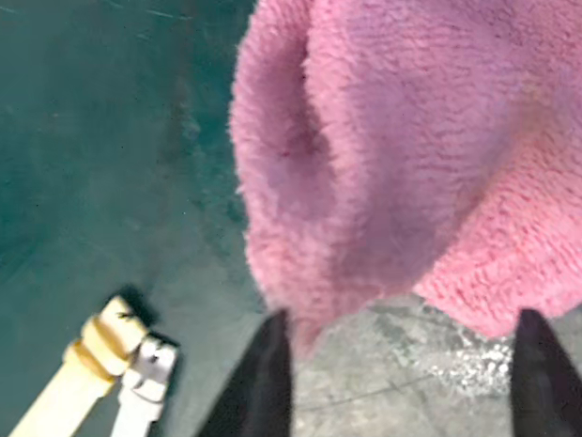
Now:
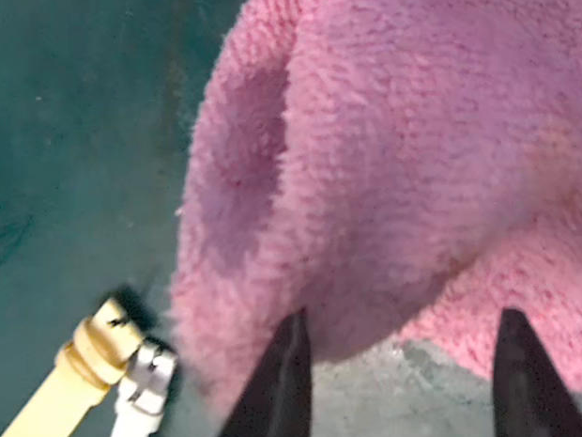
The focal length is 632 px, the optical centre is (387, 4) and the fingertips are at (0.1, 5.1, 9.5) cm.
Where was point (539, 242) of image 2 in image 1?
[517, 183]
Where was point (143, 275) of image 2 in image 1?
[146, 274]
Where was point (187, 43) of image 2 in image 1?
[192, 61]
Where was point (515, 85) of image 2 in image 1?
[497, 51]
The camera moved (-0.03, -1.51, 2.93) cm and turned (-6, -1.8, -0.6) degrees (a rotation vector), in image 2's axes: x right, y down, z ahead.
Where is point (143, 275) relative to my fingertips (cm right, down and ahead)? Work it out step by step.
Match in image 1: (146, 274)
Lens distortion: small
With the camera's turn undone = (146, 274) rotated by (6, 1.8, 0.6) degrees = (175, 194)
Shift in y = 194 - 275 = -81 px
Pixels from centre = 194 - 4 = 190 px
Depth = (focal length * move down - pixels from centre * move ahead) / shift = (632 * (-1.51) - 190 * 2.93) / (-81) = (-954.32 - 556.7) / (-81) = -1511.02 / (-81) = 18.7 cm
Right of the camera ~ -7.2 cm
Down from the camera ~ 7.5 cm
From the fingertips = (right, down, depth) - fingertips = (-7.2, 7.5, 18.7) - (0.1, 5.1, 9.5) = (-7.3, 2.4, 9.2) cm
Between the fingers? no
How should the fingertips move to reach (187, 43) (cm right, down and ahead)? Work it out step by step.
Match in image 1: (192, 61)
Lens distortion: small
With the camera's turn undone = (192, 61) rotated by (6, 1.8, 0.6) degrees = (214, -7)
Shift in y = -7 - 43 = -50 px
Pixels from centre = -7 - 4 = -11 px
Depth = (focal length * move down - pixels from centre * move ahead) / shift = (632 * (-1.51) - (-11) * 2.93) / (-50) = (-954.32 - (-32.23)) / (-50) = -922.09 / (-50) = 18.4 cm
Right of the camera = (x - centre x) * depth / focal length = (187 - 387) * 18.4 / 632 = -5.8 cm
Down from the camera = (y - centre y) * depth / focal length = (43 - 4) * 18.4 / 632 = 1.1 cm
From the fingertips = (right, down, depth) - fingertips = (-5.8, 1.1, 18.4) - (0.1, 5.1, 9.5) = (-5.9, -4.0, 8.9) cm
Between the fingers? no
